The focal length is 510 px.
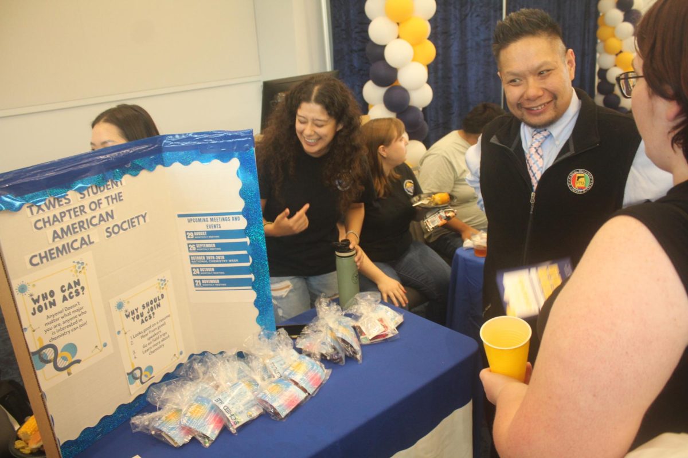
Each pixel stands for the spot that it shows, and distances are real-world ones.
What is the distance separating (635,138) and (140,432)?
1.57 m

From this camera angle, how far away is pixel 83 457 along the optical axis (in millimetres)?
1095

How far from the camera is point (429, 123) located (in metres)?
5.27

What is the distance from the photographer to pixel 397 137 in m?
2.98

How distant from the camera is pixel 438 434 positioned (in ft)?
4.57

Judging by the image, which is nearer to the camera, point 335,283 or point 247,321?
point 247,321

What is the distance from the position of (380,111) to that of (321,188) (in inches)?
91.3

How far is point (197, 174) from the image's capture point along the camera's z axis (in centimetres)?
119

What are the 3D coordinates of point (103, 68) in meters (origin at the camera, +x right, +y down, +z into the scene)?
(-1.66, -1.11, 3.54)

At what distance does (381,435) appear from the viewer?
1.22 metres

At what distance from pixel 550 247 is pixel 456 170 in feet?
5.52

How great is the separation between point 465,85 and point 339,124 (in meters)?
3.52

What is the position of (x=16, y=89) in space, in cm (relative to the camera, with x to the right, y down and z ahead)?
(-200, -85, 315)

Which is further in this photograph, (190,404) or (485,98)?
(485,98)

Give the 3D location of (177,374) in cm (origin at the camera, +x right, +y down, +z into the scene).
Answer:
(-41, 36, 127)

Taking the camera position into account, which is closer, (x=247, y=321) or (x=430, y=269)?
(x=247, y=321)

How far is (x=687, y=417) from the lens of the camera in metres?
0.70

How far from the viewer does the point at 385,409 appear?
1203 millimetres

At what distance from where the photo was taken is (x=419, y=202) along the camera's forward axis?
3.03m

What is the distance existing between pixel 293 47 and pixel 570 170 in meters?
3.40

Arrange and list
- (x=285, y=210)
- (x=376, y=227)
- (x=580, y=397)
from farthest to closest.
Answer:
(x=376, y=227)
(x=285, y=210)
(x=580, y=397)

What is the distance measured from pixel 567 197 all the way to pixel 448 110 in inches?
154

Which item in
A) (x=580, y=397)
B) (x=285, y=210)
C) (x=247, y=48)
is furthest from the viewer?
(x=247, y=48)
